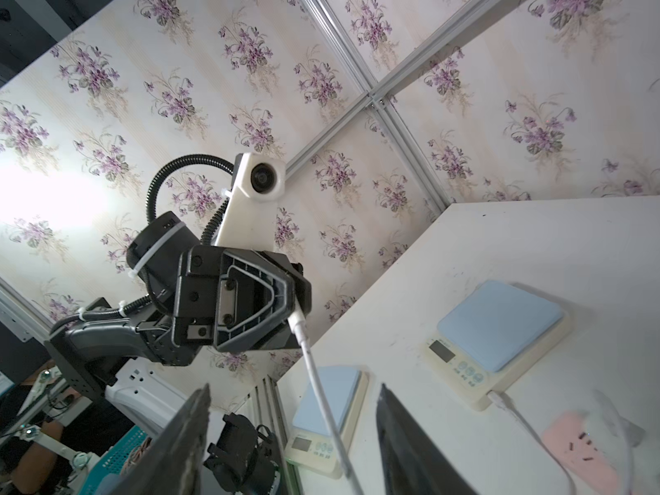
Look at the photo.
Width across the scale near (502,328), please.
[A] 1.8 inches [B] 6.9 inches [C] 3.5 inches
[B]

Need the closer of the pink power strip and the scale near (502,328) to the camera.
[A] the scale [B] the pink power strip
[B]

